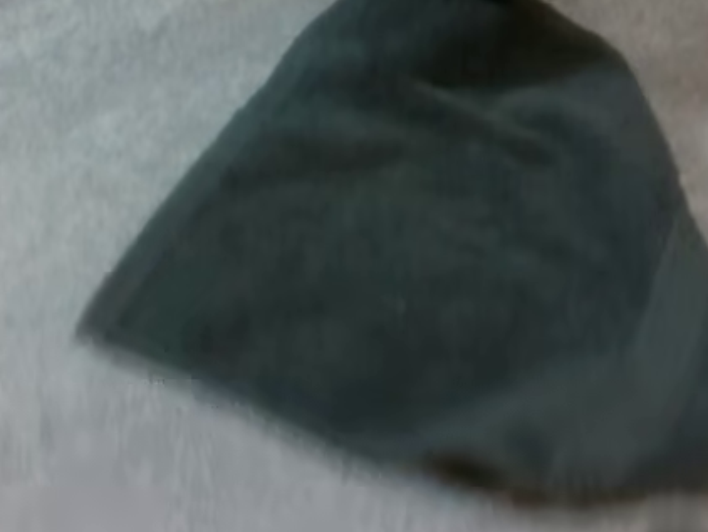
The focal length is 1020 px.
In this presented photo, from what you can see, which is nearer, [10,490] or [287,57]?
[10,490]

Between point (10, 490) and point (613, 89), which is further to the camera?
point (613, 89)

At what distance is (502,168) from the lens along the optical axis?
0.442 meters

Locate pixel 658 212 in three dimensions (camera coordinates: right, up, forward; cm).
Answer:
(12.7, 2.2, 43.0)

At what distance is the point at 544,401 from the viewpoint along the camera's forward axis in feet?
1.227

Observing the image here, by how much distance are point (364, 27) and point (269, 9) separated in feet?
0.149

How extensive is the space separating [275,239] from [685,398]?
0.165 metres

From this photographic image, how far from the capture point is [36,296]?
37.5 centimetres

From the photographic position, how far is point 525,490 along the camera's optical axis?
36.7 centimetres

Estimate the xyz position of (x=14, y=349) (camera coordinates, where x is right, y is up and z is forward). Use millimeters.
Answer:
(-120, -30, 363)

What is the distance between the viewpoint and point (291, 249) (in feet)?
1.329

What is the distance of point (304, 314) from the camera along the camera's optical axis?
391 millimetres

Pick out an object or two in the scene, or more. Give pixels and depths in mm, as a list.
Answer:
- flat towel (442, 279): 409 mm

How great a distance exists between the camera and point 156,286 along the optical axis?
38.7 cm

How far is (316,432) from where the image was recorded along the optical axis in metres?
0.368

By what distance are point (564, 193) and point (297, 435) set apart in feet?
0.522

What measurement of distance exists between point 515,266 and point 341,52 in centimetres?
12.9
